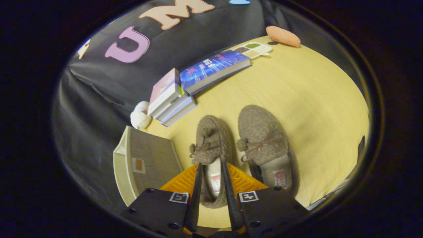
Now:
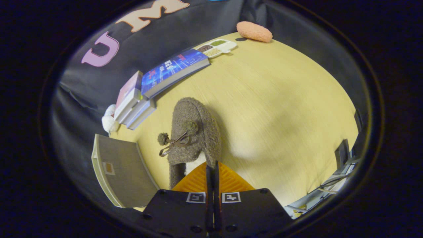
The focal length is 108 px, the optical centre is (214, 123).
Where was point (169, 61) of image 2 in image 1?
[208, 60]
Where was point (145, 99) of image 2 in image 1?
[186, 94]
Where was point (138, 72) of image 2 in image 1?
[174, 69]
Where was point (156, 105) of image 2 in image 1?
[197, 102]
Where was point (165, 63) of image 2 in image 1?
[203, 61]
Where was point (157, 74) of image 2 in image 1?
[198, 71]
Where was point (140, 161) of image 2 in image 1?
[175, 158]
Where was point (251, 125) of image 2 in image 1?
[300, 122]
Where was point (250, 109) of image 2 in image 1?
[298, 108]
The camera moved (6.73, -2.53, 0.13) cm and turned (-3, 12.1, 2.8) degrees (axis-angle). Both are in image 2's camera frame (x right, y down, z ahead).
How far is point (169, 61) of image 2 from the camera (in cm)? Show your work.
In image 1: (208, 60)
Lens distortion: too large to triangulate
Estimated depth ~ 35.6 cm
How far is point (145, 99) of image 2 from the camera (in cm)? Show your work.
In image 1: (186, 94)
Lens distortion: too large to triangulate
Estimated depth ~ 31.1 cm
